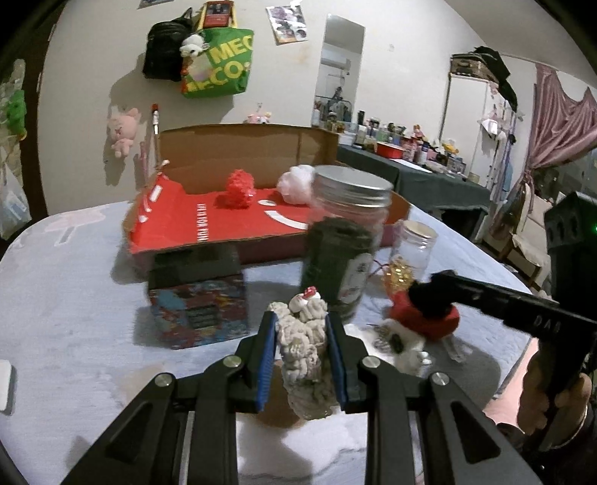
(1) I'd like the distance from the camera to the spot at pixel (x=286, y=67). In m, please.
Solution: It's roughly 1.050 m from the lens.
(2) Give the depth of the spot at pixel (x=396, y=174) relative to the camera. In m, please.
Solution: Looks like 0.884 m.
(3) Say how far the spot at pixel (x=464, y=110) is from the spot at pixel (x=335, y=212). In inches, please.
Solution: Just about 86.6 in.
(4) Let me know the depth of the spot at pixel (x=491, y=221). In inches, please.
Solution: Close to 78.7 in.
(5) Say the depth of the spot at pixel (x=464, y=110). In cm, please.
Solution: It's 138.9 cm away.
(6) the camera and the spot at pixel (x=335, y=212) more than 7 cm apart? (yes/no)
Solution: yes
